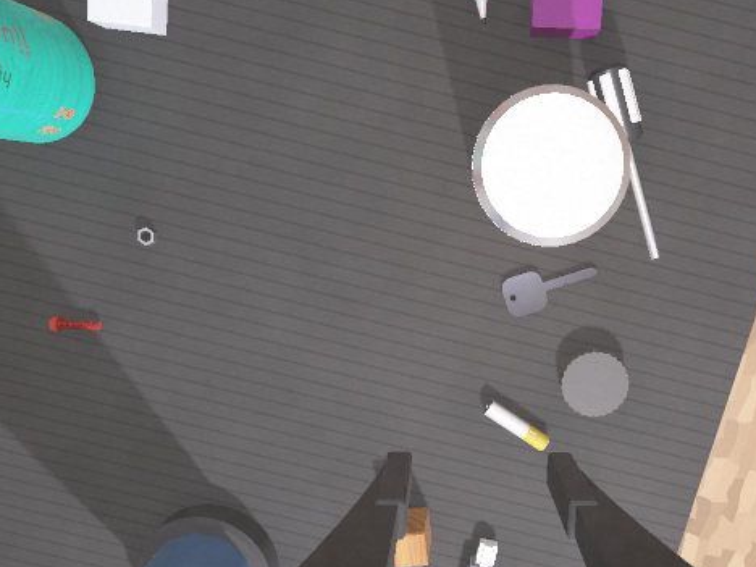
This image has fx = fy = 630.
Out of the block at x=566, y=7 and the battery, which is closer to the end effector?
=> The battery
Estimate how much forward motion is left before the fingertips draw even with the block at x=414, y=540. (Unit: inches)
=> ~8.1 inches
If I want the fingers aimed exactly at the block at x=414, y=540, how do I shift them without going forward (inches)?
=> Left by 1.1 inches, down by 5.1 inches
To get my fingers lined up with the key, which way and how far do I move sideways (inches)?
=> Right by 1.8 inches
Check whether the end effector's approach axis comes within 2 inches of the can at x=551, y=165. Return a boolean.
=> False
